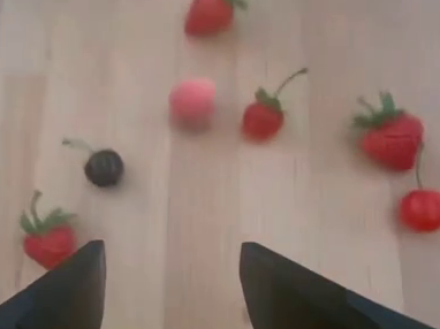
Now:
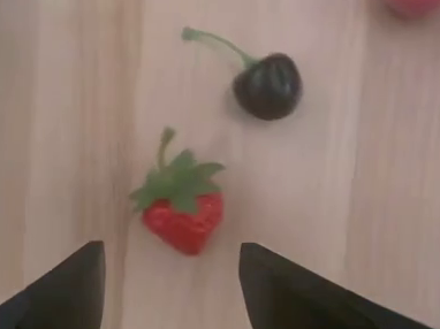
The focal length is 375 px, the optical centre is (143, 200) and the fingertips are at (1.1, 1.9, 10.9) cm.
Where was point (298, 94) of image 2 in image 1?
[122, 173]
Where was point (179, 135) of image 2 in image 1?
[44, 195]
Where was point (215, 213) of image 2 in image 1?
[65, 241]
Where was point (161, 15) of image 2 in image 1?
[52, 127]
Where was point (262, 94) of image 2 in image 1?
[97, 172]
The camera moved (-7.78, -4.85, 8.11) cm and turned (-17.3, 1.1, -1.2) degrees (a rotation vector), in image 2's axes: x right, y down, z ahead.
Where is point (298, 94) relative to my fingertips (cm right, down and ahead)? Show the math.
Same point in image 1: (122, 173)
Lens distortion: small
Corrected for the turn = (122, 173) rotated by (17.3, -1.1, 1.2) degrees = (115, 52)
Disparity in x = 115 - 298 = -183 px
Pixels from centre = 115 - 143 = -28 px
Depth = (focal length · move right - pixels from centre · move ahead) / disparity = (375 · (-7.78) - (-28) · 8.11) / (-183) = (-2917.5 - (-227.08)) / (-183) = -2690.42 / (-183) = 14.7 cm
Right of the camera = (x - centre x) · depth / focal length = (298 - 143) · 14.7 / 375 = 6.1 cm
Down from the camera = (y - centre y) · depth / focal length = (94 - 200) · 14.7 / 375 = -4.2 cm
Offset = (right, down, depth) - fingertips = (6.1, -4.2, 14.7) - (1.1, 1.9, 10.9) = (5.0, -6.1, 3.8) cm
Would the fingertips close on that exact spot? no
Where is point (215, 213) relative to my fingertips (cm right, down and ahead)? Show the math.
Same point in image 1: (65, 241)
Lens distortion: small
Corrected for the turn = (65, 241) rotated by (17.3, -1.1, 1.2) degrees = (57, 125)
Disparity in x = 57 - 215 = -158 px
Pixels from centre = 57 - 143 = -86 px
Depth = (focal length · move right - pixels from centre · move ahead) / disparity = (375 · (-7.78) - (-86) · 8.11) / (-158) = (-2917.5 - (-697.46)) / (-158) = -2220.04 / (-158) = 14.1 cm
Right of the camera = (x - centre x) · depth / focal length = (215 - 143) · 14.1 / 375 = 2.7 cm
Down from the camera = (y - centre y) · depth / focal length = (213 - 200) · 14.1 / 375 = 0.5 cm
Offset = (right, down, depth) - fingertips = (2.7, 0.5, 14.1) - (1.1, 1.9, 10.9) = (1.6, -1.4, 3.2) cm
Would the fingertips close on that exact spot? no
